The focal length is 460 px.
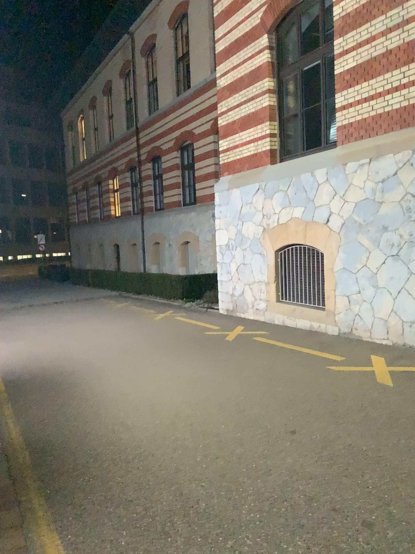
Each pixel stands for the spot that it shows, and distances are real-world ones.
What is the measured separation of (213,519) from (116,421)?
1.82 meters

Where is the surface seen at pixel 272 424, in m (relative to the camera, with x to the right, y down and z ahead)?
(0.57, 1.34, 4.01)

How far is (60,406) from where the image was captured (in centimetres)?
472

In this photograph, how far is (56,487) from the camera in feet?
10.6

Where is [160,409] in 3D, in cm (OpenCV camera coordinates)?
(-46, 137, 457)

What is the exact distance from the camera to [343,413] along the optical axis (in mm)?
4098

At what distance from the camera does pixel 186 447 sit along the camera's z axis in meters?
3.67

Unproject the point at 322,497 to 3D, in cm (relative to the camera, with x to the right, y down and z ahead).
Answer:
(71, 139, 282)

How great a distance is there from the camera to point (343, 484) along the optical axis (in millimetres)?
2951

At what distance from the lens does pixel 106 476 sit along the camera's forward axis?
331 cm

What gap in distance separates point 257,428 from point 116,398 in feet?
5.62

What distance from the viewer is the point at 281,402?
177 inches

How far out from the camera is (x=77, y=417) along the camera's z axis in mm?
4430

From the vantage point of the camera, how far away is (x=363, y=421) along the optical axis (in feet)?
12.7
